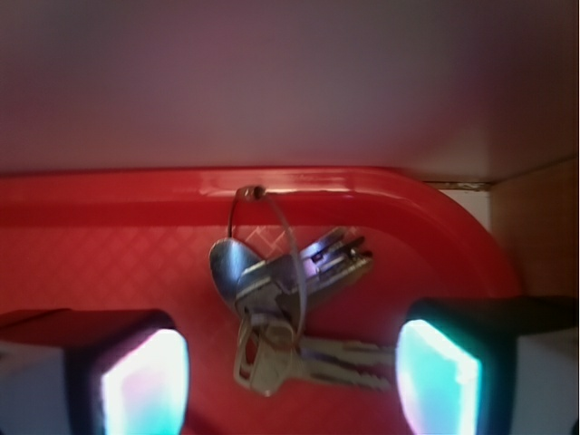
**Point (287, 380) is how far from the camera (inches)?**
Approx. 4.3 inches.

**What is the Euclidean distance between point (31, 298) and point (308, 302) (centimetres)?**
Approx. 11.8 centimetres.

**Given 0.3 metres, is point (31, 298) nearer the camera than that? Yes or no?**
Yes.

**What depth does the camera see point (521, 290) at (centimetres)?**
Approx. 9.2 centimetres.

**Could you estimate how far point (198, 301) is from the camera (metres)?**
Approx. 0.114 metres.

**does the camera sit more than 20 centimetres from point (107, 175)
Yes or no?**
No.

